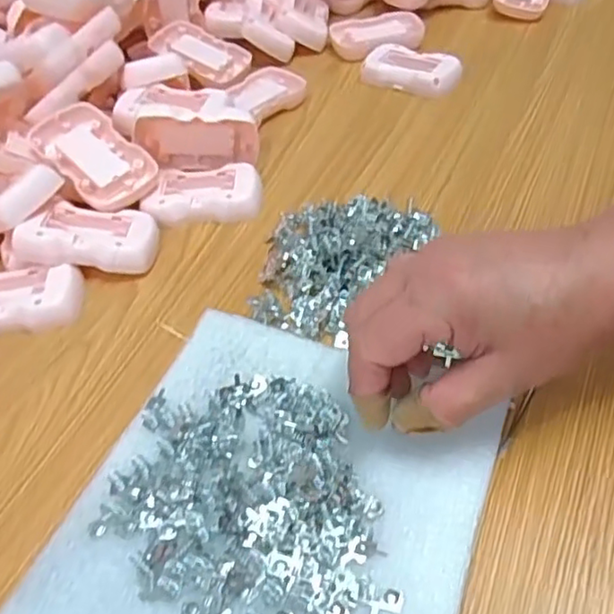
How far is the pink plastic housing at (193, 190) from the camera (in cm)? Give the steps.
Opposite edges: (140, 201), (262, 190)
Physical size ≈ 8.8 cm
Size in the image = √((262 - 140)² + (201 - 190)²) = 122 px
Focal length ≈ 630 px
Distance = focal length · physical size / size in the image = 630 · 8.8 / 122 = 45.4 cm
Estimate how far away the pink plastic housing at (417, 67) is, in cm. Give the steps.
Opposite edges: (363, 60), (459, 79)
Physical size ≈ 8.6 cm
Size in the image = √((459 - 363)² + (79 - 60)²) = 98 px
Distance = focal length · physical size / size in the image = 630 · 8.6 / 98 = 55.3 cm
